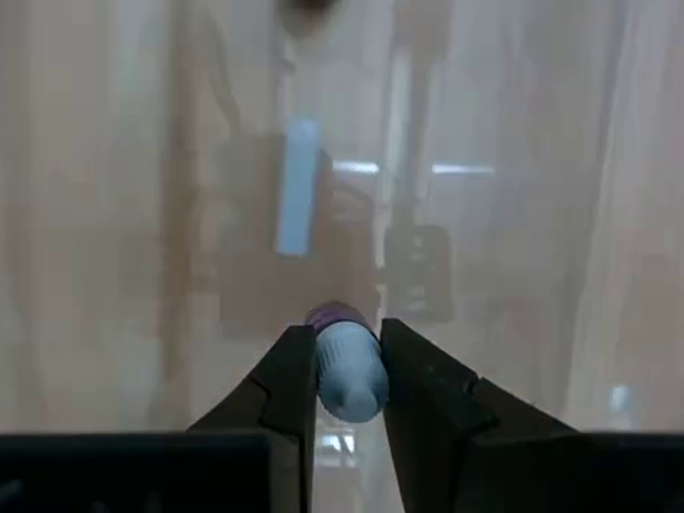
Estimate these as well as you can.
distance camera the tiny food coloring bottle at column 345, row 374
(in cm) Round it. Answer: 9 centimetres
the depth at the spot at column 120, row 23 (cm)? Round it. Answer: 12 centimetres
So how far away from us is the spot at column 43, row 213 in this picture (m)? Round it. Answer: 0.13 metres
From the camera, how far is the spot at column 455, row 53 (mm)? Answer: 136 millimetres
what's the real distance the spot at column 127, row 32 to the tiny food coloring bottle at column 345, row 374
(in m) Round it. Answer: 0.11 metres
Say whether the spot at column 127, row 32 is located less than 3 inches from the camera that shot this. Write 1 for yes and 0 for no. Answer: 0
